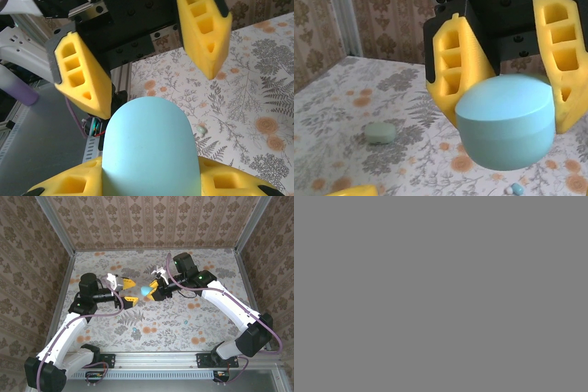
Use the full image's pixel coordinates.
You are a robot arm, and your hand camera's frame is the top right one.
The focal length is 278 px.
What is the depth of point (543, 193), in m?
0.452
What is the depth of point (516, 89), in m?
0.115
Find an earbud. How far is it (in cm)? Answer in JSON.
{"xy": [516, 189], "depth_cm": 44.5}
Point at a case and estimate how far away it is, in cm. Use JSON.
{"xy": [507, 119], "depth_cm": 9.6}
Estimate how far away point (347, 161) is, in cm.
49.9
